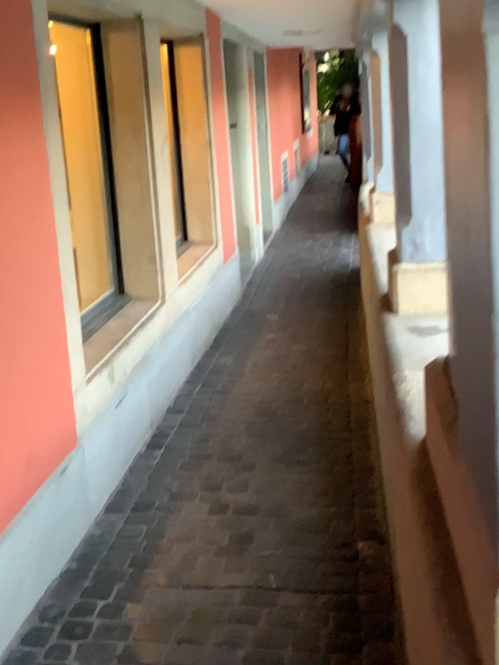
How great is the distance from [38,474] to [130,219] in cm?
173

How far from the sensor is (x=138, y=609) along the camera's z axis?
2.57m

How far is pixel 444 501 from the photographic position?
1588 millimetres

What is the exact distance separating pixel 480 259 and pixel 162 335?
3304 mm

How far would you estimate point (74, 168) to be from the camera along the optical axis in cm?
355

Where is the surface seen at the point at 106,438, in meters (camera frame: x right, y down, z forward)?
(-0.56, 0.41, 3.32)

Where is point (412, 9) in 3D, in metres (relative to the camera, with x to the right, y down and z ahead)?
(0.53, -1.04, 2.66)

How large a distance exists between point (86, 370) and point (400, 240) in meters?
1.34

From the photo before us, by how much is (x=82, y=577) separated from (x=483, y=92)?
2.23 m

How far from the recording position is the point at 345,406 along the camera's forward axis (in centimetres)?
412

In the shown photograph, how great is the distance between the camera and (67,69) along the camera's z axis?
344 cm

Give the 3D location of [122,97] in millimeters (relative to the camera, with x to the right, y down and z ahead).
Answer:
(-608, -1130, 3944)

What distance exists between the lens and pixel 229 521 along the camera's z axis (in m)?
3.07

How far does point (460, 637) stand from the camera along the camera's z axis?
131cm

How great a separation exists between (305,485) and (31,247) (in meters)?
1.44

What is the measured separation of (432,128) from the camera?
8.69ft

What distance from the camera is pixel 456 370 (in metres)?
1.19

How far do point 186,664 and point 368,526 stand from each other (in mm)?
915
